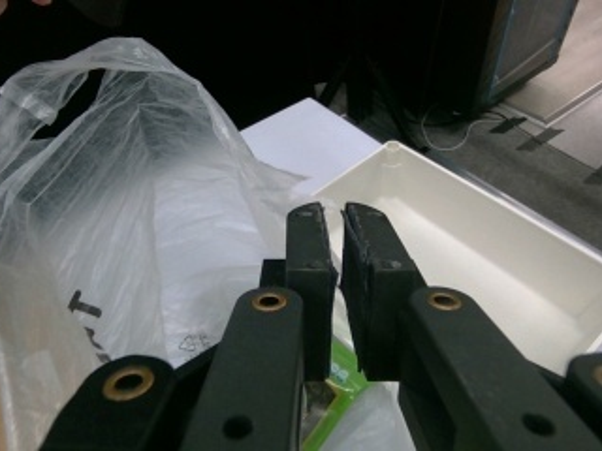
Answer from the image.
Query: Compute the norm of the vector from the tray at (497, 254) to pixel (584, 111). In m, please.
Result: Somewhere around 1.63 m.
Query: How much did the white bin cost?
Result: Can't tell from the photo.
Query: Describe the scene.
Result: A black two-fingered gripper reaches toward a clear plastic bag with a green package near its fingertips. An empty-looking white bin sits to the right. Behind them are a dark area, a grey floor and a thin pale cable.
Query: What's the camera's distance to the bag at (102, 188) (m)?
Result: The bag at (102, 188) sits about 0.31 m away.
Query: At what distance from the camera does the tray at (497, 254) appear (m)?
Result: Its depth is about 0.45 m.
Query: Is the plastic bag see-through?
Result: Yes, it's see-through.
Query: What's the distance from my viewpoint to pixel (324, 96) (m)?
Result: The camera is 1.65 m from pixel (324, 96).
